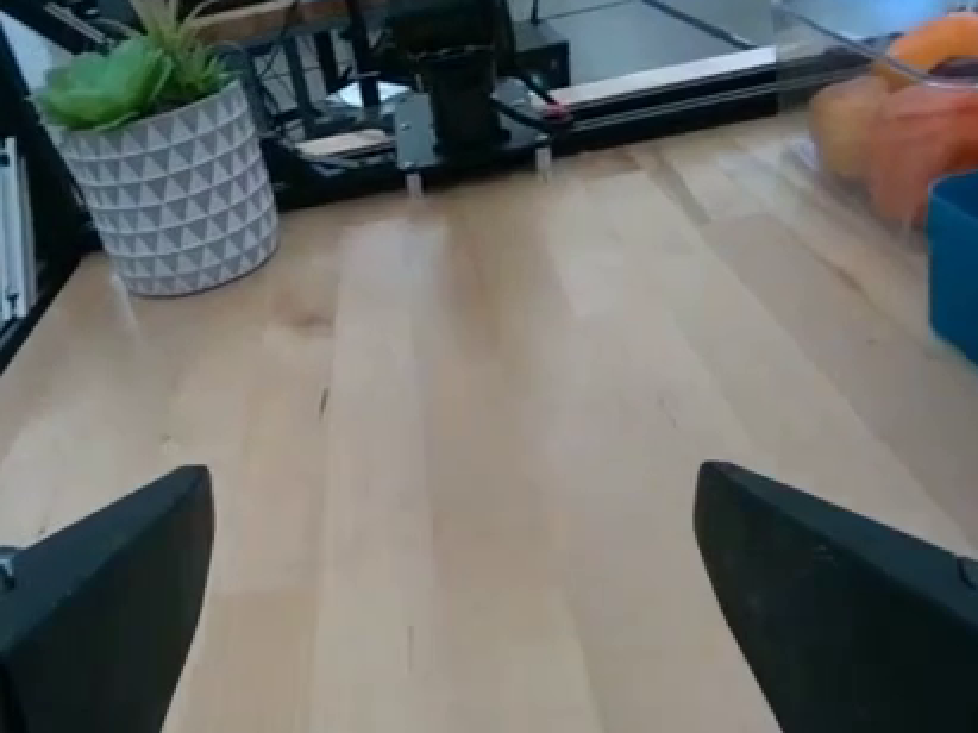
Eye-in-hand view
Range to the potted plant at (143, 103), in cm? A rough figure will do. 50 centimetres
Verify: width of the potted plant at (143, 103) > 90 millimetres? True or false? True
